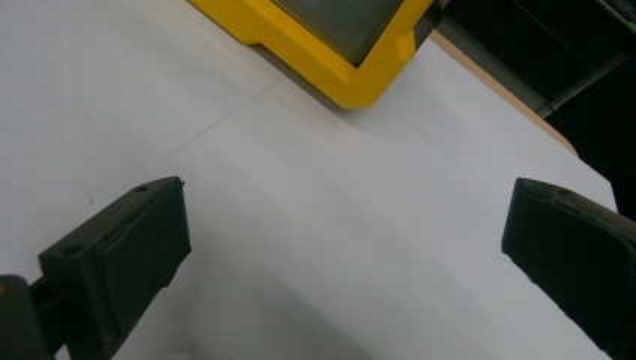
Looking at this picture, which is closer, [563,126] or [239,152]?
[239,152]

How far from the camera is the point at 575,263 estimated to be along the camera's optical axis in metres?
0.071

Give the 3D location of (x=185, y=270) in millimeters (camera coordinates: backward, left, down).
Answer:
(-108, 44, 30)

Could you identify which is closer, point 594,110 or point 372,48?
point 372,48

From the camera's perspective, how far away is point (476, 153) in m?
0.236

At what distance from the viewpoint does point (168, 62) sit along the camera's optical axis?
154 millimetres

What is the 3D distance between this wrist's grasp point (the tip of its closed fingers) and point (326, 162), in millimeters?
54

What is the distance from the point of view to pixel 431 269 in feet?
0.515

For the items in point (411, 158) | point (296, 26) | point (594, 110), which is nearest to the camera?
point (296, 26)

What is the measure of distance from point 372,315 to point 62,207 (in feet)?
0.378

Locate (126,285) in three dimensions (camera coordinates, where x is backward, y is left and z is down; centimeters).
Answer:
(-6.0, 3.5, 2.0)

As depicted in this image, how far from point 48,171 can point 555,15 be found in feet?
5.225

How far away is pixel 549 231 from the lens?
76mm

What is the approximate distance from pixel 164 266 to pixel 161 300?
1.36 inches

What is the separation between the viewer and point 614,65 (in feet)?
3.778

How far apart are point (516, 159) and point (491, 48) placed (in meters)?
1.344

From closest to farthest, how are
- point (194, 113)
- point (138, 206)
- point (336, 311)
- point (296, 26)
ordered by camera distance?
point (138, 206)
point (336, 311)
point (194, 113)
point (296, 26)

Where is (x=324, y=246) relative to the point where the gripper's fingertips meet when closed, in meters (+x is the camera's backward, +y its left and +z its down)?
(-0.025, 0.006, 0.022)

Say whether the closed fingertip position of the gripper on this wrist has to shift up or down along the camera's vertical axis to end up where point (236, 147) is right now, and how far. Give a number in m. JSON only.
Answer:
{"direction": "up", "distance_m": 0.021}

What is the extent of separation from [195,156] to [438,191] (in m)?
0.136

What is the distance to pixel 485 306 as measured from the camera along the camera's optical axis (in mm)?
159

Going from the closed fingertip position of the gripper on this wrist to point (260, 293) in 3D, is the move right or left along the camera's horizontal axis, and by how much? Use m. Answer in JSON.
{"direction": "left", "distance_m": 0.029}

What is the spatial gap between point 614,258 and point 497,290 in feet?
0.395

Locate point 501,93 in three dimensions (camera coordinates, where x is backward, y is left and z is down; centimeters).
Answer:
(-37.7, -21.5, -10.0)

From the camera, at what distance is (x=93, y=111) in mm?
124

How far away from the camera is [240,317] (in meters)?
0.108
